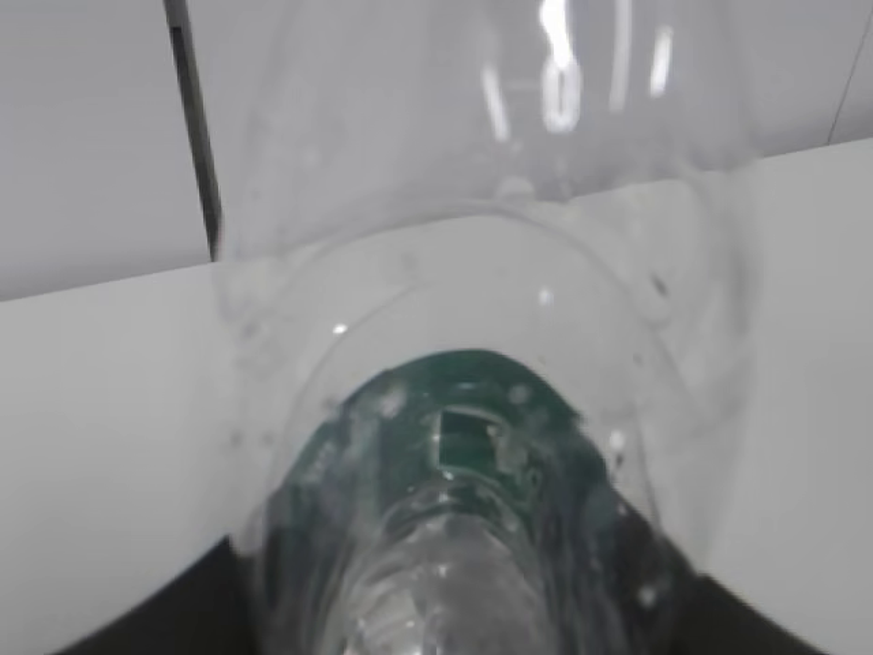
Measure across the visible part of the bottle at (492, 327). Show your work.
True size ~ 19.5 cm
Endpoints: (232, 327), (748, 327)
Size in the image = 748 - 232 = 516 px
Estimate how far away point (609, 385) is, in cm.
23.0
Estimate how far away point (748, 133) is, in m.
0.407
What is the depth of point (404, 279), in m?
0.276
